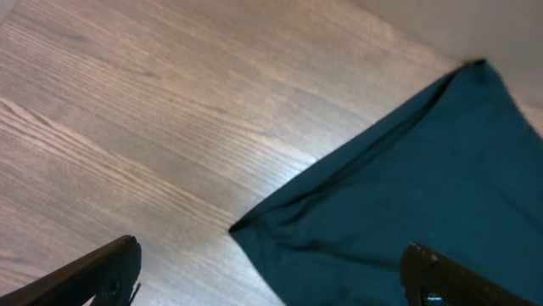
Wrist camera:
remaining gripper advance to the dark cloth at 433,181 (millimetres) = 281
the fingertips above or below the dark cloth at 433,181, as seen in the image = below
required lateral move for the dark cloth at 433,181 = right
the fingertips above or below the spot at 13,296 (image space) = above
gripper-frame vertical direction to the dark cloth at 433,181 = down
